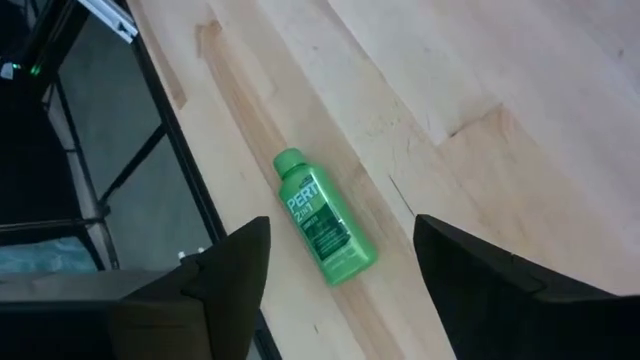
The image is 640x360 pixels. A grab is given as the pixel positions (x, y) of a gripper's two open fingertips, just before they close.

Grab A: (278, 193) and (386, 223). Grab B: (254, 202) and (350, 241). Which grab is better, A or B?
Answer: A

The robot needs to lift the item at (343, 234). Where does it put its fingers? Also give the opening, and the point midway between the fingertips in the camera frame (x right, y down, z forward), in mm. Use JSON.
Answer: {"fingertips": [[300, 241], [366, 191]], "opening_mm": 64, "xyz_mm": [9, 27, 230]}

